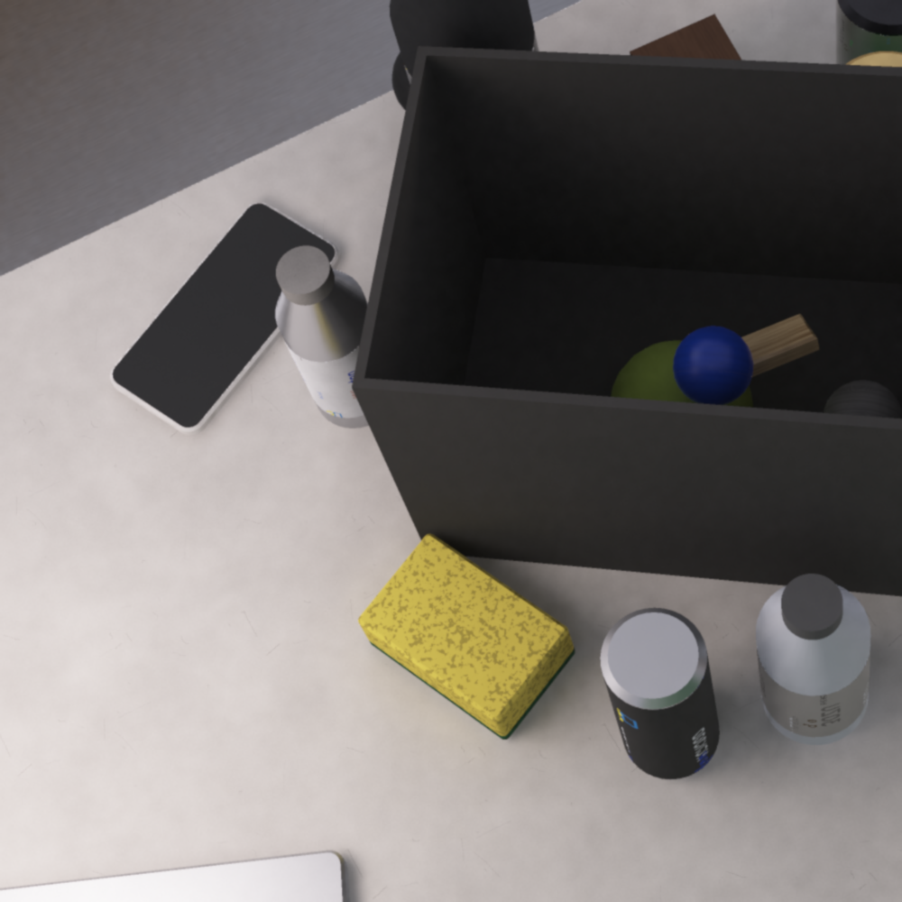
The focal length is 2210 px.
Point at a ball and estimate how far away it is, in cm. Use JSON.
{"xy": [713, 365], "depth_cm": 115.8}
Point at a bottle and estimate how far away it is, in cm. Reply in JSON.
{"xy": [814, 660], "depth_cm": 109.6}
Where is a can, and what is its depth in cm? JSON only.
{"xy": [661, 692], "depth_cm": 108.3}
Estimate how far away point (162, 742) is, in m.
1.258
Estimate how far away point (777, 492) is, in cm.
111.9
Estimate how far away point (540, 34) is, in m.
1.417
